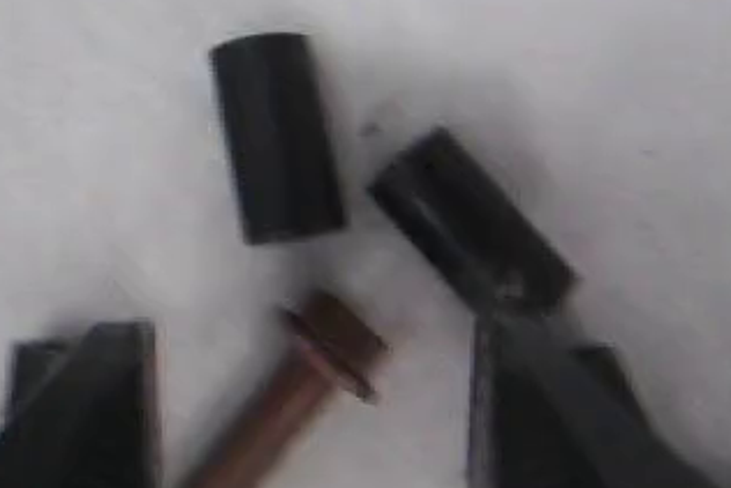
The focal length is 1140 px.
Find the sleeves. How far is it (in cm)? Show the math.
Position in the image: (274, 139)
Endpoints: (257, 35), (298, 240)
Size in pixels = sqrt((298 - 257)**2 + (240 - 35)**2) = 209 px
Physical size ~ 3.8 cm
Distance from the camera = focal length * physical size / size in pixels = 1140 * 3.8 / 209 = 20.7 cm
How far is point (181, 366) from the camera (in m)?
0.21
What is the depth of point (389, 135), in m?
0.22
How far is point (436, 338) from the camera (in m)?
0.21
